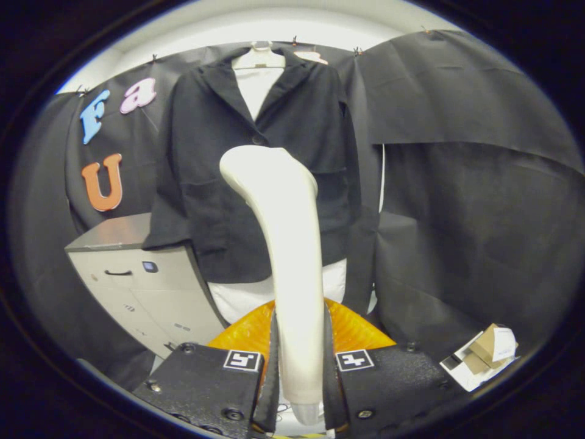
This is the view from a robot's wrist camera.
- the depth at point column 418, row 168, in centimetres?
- 70.2 cm
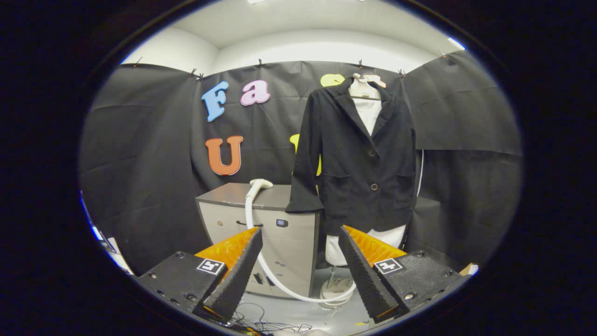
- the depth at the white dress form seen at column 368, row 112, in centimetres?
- 47.6 cm
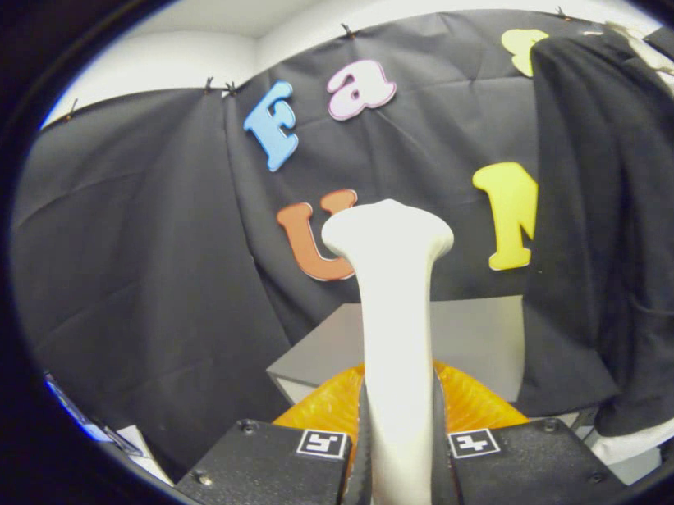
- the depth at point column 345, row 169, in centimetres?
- 70.0 cm
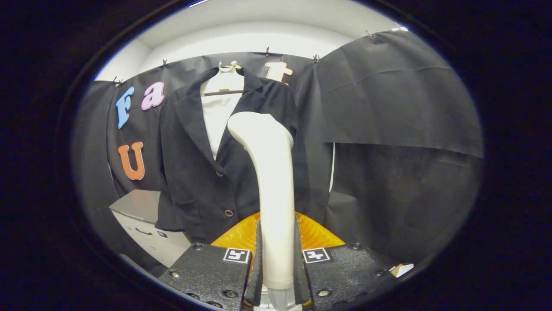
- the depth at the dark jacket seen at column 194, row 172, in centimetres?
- 29.6 cm
